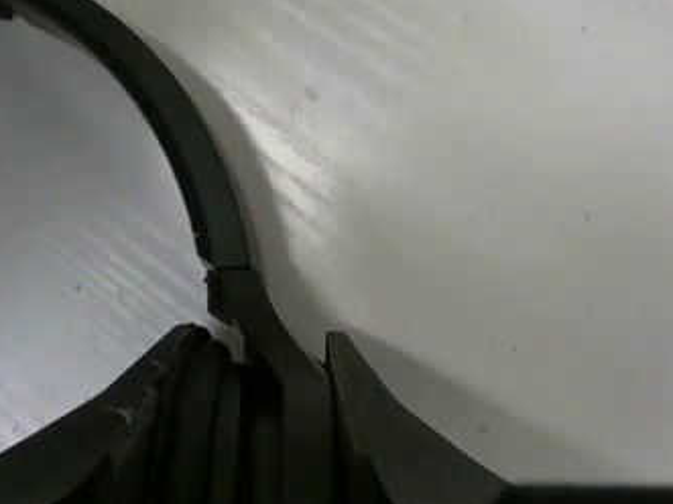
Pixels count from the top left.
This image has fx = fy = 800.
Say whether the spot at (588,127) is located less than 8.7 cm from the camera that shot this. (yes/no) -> no
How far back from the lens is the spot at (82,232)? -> ~16 cm
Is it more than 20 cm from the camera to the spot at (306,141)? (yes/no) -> no
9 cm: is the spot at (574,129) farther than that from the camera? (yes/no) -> yes
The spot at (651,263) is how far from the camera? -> ~15 cm
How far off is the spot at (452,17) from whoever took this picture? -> ~15 cm
